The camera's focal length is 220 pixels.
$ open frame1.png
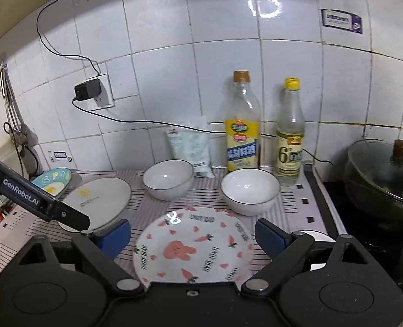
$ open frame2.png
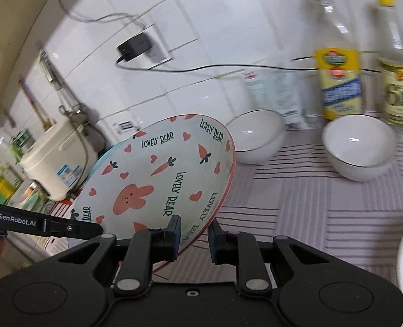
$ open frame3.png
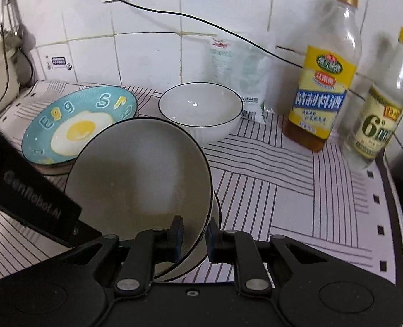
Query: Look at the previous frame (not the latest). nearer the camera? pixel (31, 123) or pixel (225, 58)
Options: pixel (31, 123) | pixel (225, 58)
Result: pixel (225, 58)
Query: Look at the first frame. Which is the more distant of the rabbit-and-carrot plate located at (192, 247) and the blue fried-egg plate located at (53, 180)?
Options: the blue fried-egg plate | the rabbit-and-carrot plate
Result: the blue fried-egg plate
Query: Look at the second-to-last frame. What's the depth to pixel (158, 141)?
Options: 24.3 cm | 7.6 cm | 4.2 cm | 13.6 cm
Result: 24.3 cm
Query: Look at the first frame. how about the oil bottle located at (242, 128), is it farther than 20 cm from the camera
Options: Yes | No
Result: Yes
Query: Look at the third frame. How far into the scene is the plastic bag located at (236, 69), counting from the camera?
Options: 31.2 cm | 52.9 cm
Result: 31.2 cm
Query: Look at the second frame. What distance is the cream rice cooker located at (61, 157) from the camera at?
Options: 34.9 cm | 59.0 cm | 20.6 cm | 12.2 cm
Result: 59.0 cm
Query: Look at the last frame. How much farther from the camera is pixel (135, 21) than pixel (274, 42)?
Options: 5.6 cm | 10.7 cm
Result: 5.6 cm
